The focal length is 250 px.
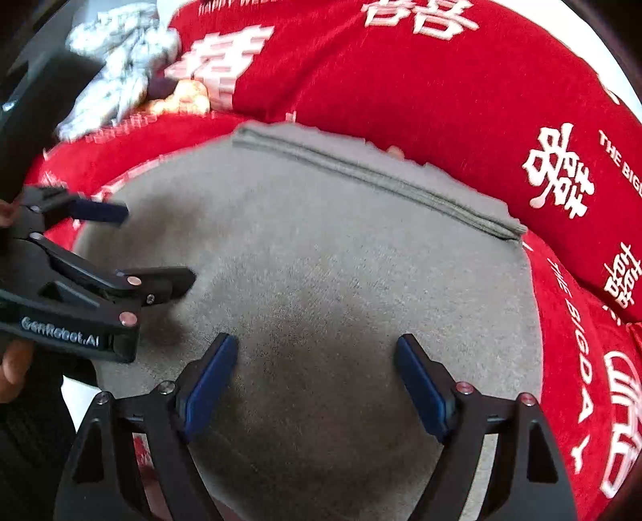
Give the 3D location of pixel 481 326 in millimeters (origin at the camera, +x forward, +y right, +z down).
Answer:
(131, 107, 34)

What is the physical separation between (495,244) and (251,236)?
237 millimetres

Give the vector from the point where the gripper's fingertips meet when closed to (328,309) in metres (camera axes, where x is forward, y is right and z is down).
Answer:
(0.001, 0.006, -0.017)

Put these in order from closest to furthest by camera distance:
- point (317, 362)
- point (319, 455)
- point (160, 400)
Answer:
point (160, 400)
point (319, 455)
point (317, 362)

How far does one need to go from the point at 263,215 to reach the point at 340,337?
109 millimetres

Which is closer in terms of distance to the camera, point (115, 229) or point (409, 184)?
point (115, 229)

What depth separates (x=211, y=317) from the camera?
0.394 ft

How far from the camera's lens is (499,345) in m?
0.12

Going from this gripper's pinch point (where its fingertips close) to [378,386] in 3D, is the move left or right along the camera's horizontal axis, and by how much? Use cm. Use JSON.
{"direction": "right", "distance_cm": 2.9}

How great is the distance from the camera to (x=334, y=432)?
0.294ft

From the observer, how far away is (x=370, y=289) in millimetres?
142

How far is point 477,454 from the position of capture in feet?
0.14

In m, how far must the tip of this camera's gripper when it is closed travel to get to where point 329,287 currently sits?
0.03

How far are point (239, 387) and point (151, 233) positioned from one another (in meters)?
0.13

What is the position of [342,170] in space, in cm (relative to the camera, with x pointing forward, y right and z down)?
(25.0, 3.0, -11.1)

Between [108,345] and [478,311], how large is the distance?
20.1 cm

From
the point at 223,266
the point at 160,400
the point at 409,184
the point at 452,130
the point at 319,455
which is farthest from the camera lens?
the point at 452,130

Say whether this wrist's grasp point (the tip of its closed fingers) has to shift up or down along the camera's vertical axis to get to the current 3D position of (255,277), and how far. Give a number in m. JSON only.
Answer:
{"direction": "up", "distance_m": 0.034}

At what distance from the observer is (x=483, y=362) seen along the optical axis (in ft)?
0.37

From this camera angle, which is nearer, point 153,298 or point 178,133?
point 153,298

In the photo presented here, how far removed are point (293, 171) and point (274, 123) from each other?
401mm

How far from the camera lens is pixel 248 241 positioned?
158mm

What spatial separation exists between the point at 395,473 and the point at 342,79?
0.58m

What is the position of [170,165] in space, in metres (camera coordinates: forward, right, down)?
(0.229, -0.166, -0.124)

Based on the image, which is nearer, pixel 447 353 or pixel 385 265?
pixel 447 353

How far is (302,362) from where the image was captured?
4.33 inches

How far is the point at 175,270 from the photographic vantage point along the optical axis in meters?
0.12
